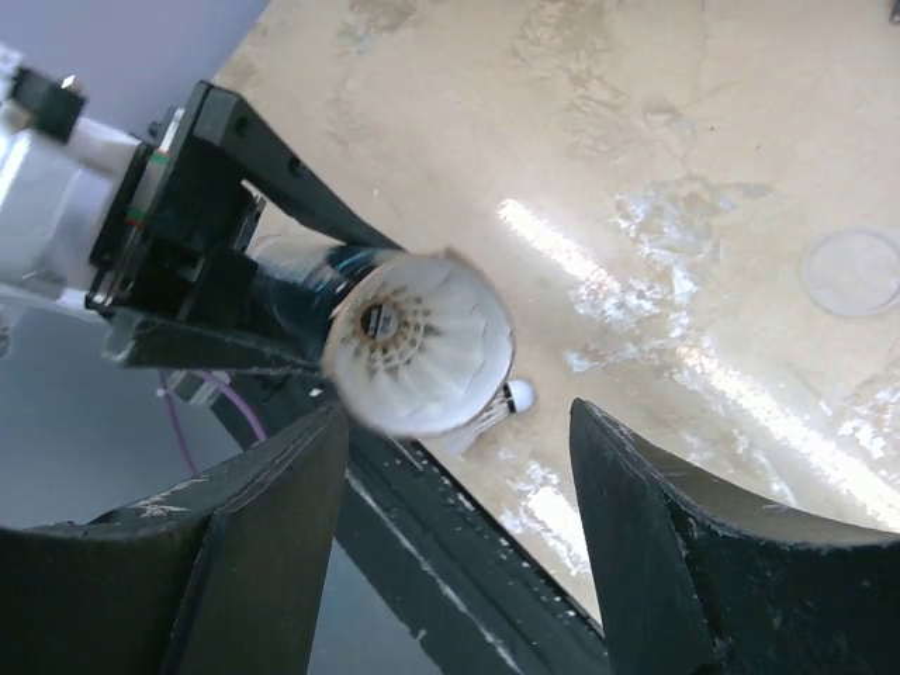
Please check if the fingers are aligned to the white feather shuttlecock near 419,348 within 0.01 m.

No.

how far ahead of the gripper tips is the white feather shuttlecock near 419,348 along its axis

~0.044 m.

